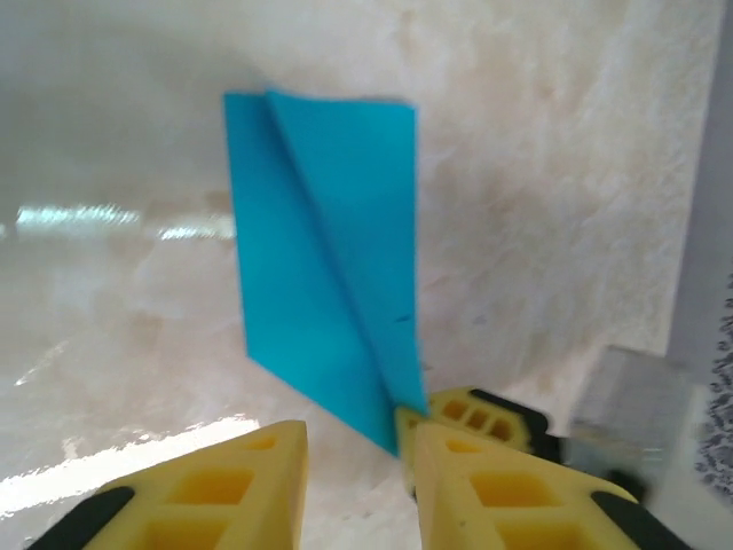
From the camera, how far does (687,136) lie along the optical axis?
0.499 meters

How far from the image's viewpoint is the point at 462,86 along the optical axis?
9.08 inches

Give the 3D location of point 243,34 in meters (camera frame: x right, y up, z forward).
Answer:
(-0.039, 0.082, 0.151)

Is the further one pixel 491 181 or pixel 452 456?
pixel 491 181

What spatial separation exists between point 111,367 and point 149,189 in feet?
0.187

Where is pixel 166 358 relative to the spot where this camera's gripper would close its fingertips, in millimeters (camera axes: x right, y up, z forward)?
(-66, 7, 58)

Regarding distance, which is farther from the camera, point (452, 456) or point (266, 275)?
point (266, 275)

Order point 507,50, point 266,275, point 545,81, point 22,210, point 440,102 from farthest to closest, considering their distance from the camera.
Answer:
point 545,81
point 507,50
point 440,102
point 266,275
point 22,210

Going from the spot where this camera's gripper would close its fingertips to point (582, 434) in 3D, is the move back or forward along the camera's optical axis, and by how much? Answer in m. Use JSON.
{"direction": "forward", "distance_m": 0.023}

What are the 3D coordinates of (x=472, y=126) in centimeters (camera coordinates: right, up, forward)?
(6.1, 8.2, 24.2)

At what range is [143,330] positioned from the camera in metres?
0.146

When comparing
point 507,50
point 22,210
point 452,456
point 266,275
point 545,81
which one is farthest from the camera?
point 545,81

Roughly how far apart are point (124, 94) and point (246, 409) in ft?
0.385

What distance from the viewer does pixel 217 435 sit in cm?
17.0

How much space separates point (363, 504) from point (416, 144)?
183mm

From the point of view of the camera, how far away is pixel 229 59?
0.490 ft

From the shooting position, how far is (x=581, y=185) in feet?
1.116

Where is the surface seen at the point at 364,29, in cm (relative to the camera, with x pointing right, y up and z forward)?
(0.2, 10.2, 18.4)

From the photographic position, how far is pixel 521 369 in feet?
1.059

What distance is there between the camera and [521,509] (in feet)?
0.194

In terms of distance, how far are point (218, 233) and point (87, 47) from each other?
0.064 meters

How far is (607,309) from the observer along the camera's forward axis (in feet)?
1.371

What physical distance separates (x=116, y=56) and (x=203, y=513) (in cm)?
12.7

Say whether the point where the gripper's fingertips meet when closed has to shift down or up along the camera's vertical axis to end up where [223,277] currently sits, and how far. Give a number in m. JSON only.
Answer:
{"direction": "up", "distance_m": 0.035}

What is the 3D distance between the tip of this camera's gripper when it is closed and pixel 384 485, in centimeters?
16.6

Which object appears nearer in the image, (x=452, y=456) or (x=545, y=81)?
(x=452, y=456)

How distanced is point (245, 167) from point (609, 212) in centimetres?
34.2
